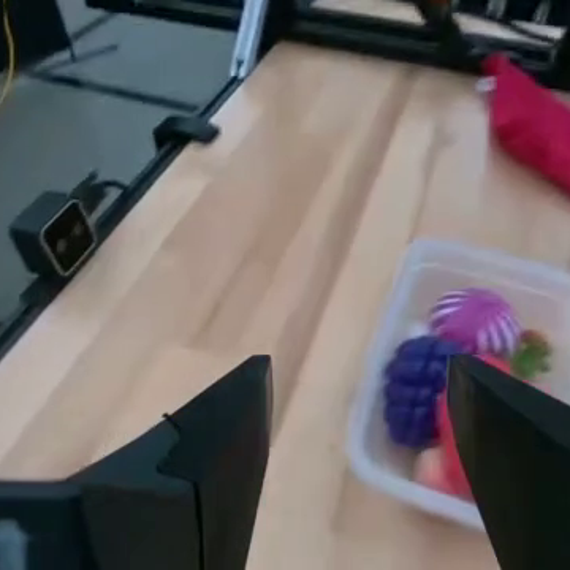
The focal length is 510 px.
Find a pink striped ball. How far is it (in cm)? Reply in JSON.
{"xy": [474, 322], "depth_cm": 30.7}
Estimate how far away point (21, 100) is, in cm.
210.7
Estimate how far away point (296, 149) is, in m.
0.495
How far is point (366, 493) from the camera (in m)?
0.278
